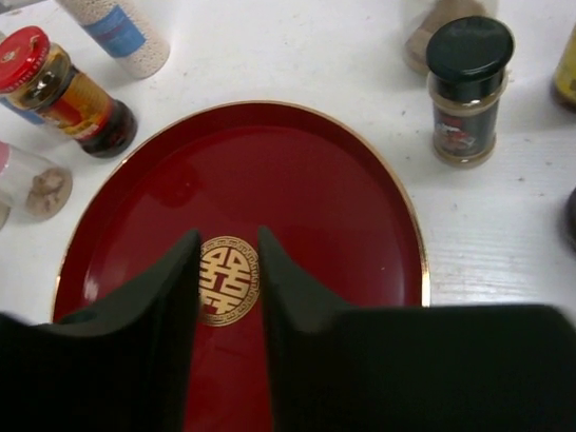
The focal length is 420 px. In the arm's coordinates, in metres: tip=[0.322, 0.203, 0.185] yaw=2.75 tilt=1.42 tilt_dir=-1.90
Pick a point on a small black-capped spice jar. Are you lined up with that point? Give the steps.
Small black-capped spice jar: pixel (468, 53)
Spot straight below the gripper: (339, 322)
Error right in the image ≈ 0.106 m
Error up in the image ≈ 0.100 m
Image right, in the arm's axes = (cos(yaw), sin(yaw)) = (cos(2.75), sin(2.75)) = (-0.924, 0.382)
Image up, in the arm's axes = (-sin(yaw), cos(yaw)) = (-0.382, -0.924)
Move = error right × image right + error up × image up = 0.106 × (-0.924, 0.382) + 0.100 × (-0.382, -0.924) = (-0.136, -0.052) m
Target = tip + move = (0.322, 0.203) + (-0.136, -0.052) = (0.186, 0.151) m
Length of the move = √((-0.136)² + (-0.052)²) = 0.146 m
Lined up (within 0.02 m)? 0.146 ≥ 0.02, so no
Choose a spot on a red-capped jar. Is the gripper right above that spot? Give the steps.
Red-capped jar: pixel (31, 69)
Spot straight below the gripper: (339, 322)
Error right in the image ≈ -0.191 m
Error up in the image ≈ 0.190 m
Image right, in the arm's axes = (cos(yaw), sin(yaw)) = (cos(2.75), sin(2.75)) = (-0.924, 0.382)
Image up, in the arm's axes = (-sin(yaw), cos(yaw)) = (-0.382, -0.924)
Move = error right × image right + error up × image up = -0.191 × (-0.924, 0.382) + 0.190 × (-0.382, -0.924) = (0.104, -0.249) m
Target = tip + move = (0.322, 0.203) + (0.104, -0.249) = (0.426, -0.046) m
Length of the move = √(0.104² + (-0.249)²) = 0.270 m
Lined up (within 0.02 m)? 0.270 ≥ 0.02, so no
